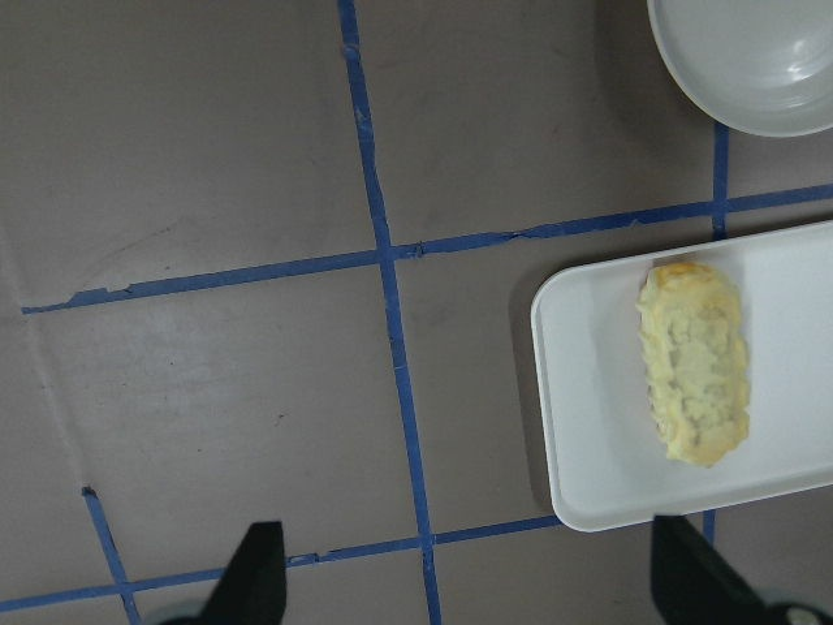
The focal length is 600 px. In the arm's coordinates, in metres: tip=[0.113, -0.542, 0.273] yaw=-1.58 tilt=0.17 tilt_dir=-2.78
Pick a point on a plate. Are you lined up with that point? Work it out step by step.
Plate: pixel (614, 478)
Going straight down, the gripper lands at: (413, 299)
Offset right in the image ≈ 0.160 m
Offset up in the image ≈ -0.155 m
Image right, in the arm's axes = (cos(yaw), sin(yaw)) = (cos(-1.58), sin(-1.58)) = (-0.009, -1.000)
Image up, in the arm's axes = (-sin(yaw), cos(yaw)) = (1.000, -0.009)
Move = offset right × image right + offset up × image up = 0.160 × (-0.009, -1.000) + (-0.155) × (1.000, -0.009) = (-0.156, -0.159) m
New position = tip + move = (0.113, -0.542) + (-0.156, -0.159) = (-0.043, -0.701) m
Length of the move = √((-0.156)² + (-0.159)²) = 0.223 m
Lined up (within 0.02 m)? 0.223 ≥ 0.02, so no
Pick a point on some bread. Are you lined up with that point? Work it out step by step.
Bread: pixel (690, 302)
Going straight down, the gripper lands at: (413, 299)
Offset right in the image ≈ 0.183 m
Offset up in the image ≈ 0.002 m
Image right, in the arm's axes = (cos(yaw), sin(yaw)) = (cos(-1.58), sin(-1.58)) = (-0.009, -1.000)
Image up, in the arm's axes = (-sin(yaw), cos(yaw)) = (1.000, -0.009)
Move = offset right × image right + offset up × image up = 0.183 × (-0.009, -1.000) + 0.002 × (1.000, -0.009) = (0.000, -0.183) m
New position = tip + move = (0.113, -0.542) + (0.000, -0.183) = (0.113, -0.725) m
Length of the move = √(0.000² + (-0.183)²) = 0.183 m
Lined up (within 0.02 m)? 0.183 ≥ 0.02, so no
